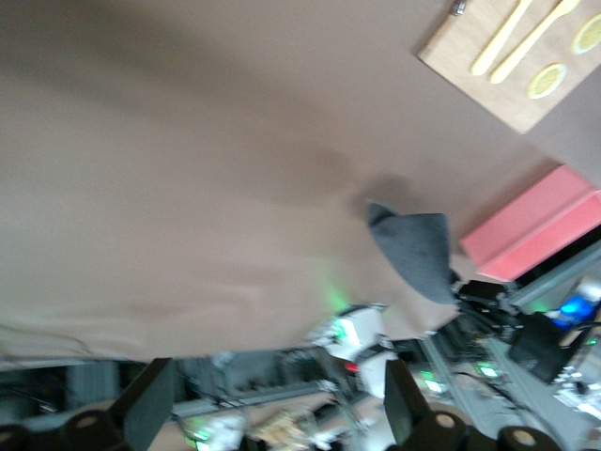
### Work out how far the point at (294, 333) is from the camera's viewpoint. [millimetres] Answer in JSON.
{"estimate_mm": 1110}

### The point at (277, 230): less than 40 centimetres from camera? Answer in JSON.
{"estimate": false}

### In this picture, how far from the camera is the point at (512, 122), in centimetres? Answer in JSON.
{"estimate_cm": 64.4}

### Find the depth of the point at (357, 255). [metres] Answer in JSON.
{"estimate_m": 0.862}

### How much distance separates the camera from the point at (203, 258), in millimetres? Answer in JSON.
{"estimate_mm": 659}

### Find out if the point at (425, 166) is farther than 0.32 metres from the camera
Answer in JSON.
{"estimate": true}

